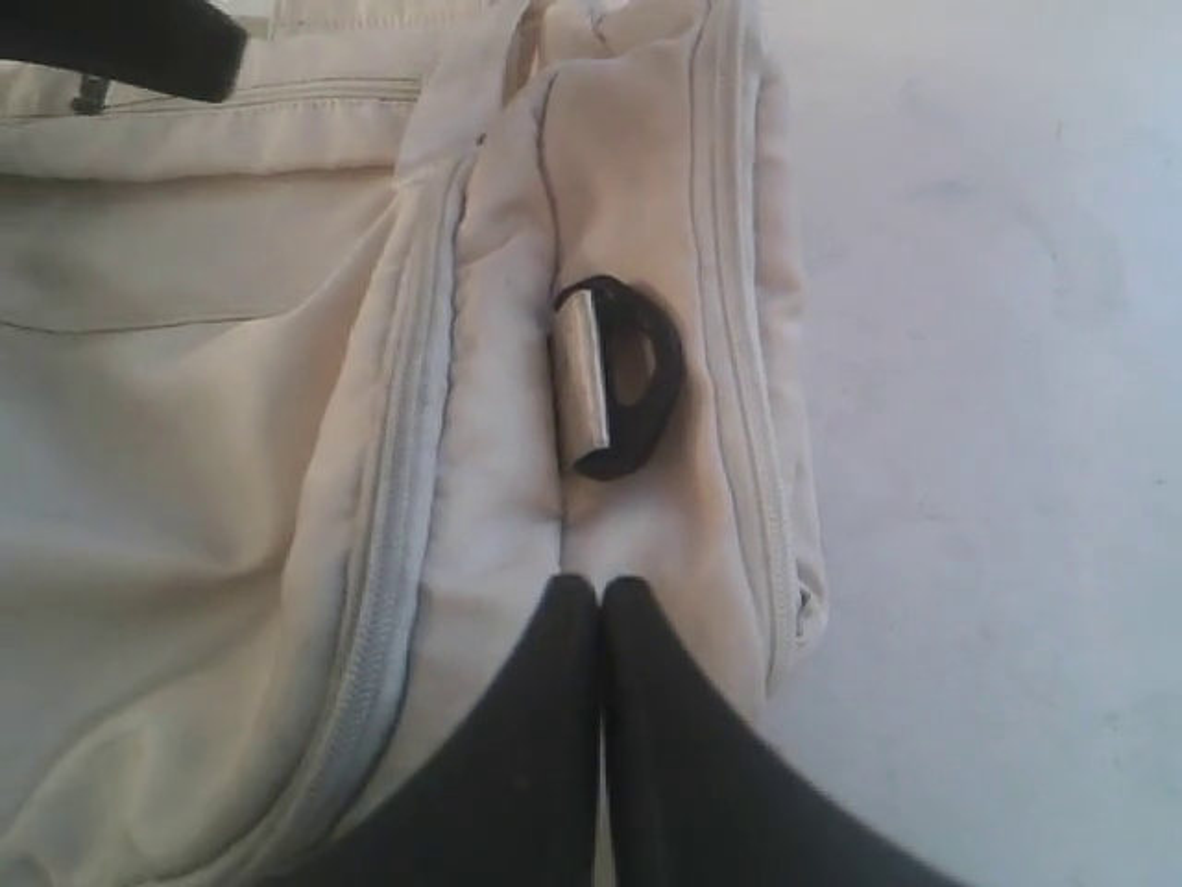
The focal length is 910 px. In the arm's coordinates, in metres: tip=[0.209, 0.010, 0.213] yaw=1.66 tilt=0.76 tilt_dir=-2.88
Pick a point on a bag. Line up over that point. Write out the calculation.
Bag: at (346, 198)
Going straight down, the gripper lands at: (676, 733)
Gap right in the picture ≈ -0.116 m
Gap up in the picture ≈ 0.185 m
Picture right, in the arm's axes = (cos(yaw), sin(yaw)) = (cos(1.66), sin(1.66)) = (-0.089, 0.996)
Picture up, in the arm's axes = (-sin(yaw), cos(yaw)) = (-0.996, -0.089)
Move = gap right × picture right + gap up × picture up = -0.116 × (-0.089, 0.996) + 0.185 × (-0.996, -0.089) = (-0.174, -0.132) m
Goal = tip + move = (0.209, 0.010) + (-0.174, -0.132) = (0.035, -0.122) m
Distance to move = √((-0.174)² + (-0.132)²) = 0.218 m
Already lined up (within 0.02 m)? 0.218 ≥ 0.02, so no
